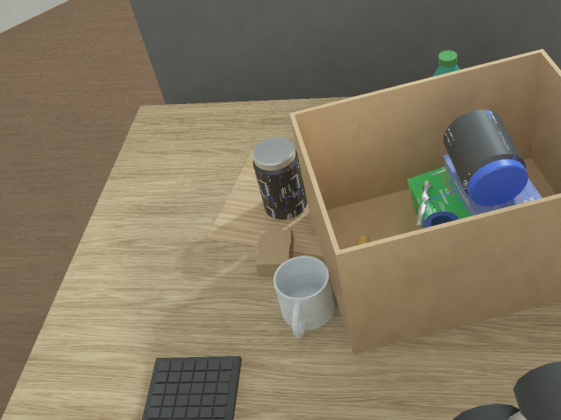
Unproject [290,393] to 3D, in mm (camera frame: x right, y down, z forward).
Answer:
(14, 258, 1050)

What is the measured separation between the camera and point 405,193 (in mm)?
1278

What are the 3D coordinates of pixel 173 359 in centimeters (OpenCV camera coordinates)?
(-15.8, 22.2, 110.8)

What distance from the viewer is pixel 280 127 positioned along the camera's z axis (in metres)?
1.470

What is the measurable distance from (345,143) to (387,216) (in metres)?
0.150

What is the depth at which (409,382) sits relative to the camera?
1.030m

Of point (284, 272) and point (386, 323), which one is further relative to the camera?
point (284, 272)

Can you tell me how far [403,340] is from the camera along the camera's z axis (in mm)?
1076

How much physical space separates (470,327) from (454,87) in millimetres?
367

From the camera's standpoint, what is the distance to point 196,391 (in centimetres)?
105.9

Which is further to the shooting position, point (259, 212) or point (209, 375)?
point (259, 212)

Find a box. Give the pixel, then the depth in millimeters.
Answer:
(273, 250), 1205 millimeters

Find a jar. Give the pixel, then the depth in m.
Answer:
[486, 157], 1.005 m

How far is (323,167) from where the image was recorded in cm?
121.5

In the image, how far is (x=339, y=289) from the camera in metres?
1.013

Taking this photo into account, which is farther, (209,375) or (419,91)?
(419,91)

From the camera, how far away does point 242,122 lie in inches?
59.16

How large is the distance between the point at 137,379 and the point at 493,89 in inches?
27.78

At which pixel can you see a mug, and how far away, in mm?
(303, 284), 1168 mm

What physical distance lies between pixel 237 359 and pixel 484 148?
46.0 cm
